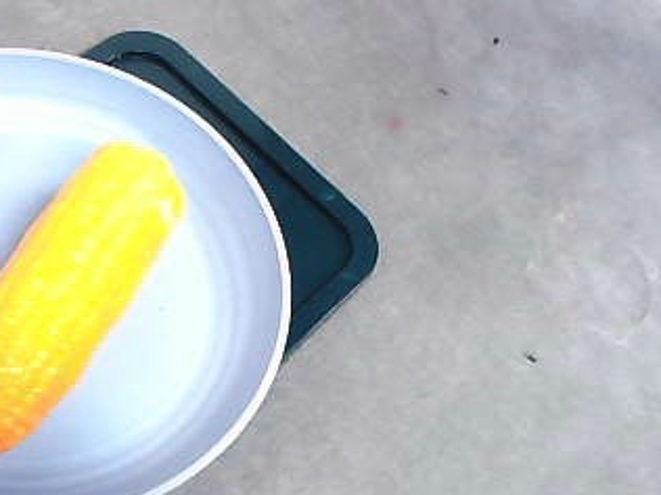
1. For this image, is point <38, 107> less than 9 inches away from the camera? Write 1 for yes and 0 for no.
0
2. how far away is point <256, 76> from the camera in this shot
18.7 inches.
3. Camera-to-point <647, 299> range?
18.8 inches.
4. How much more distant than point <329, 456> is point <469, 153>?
4.2 inches.
